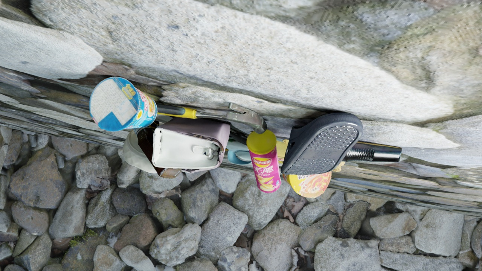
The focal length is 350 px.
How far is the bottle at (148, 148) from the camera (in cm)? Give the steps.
Edge pixels: (144, 127), (169, 178)
Actual size across the view ≈ 13.7 cm
Apparent size = √((169 - 144)² + (178 - 127)²) = 57 px
Depth = focal length · actual size / apparent size = 350 · 13.7 / 57 = 84.1 cm
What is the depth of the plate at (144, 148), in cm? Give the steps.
Edge pixels: (144, 127), (168, 178)
Actual size across the view ≈ 15.3 cm
Apparent size = √((168 - 144)² + (178 - 127)²) = 56 px
Depth = focal length · actual size / apparent size = 350 · 15.3 / 56 = 95.6 cm
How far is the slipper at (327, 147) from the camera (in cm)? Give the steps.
Edge pixels: (289, 135), (362, 135)
Actual size across the view ≈ 14.2 cm
Apparent size = 362 - 289 = 73 px
Depth = focal length · actual size / apparent size = 350 · 14.2 / 73 = 68.1 cm
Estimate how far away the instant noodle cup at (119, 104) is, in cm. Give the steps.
Edge pixels: (89, 104), (156, 104)
Actual size across the view ≈ 13.0 cm
Apparent size = 156 - 89 = 67 px
Depth = focal length · actual size / apparent size = 350 · 13.0 / 67 = 67.9 cm
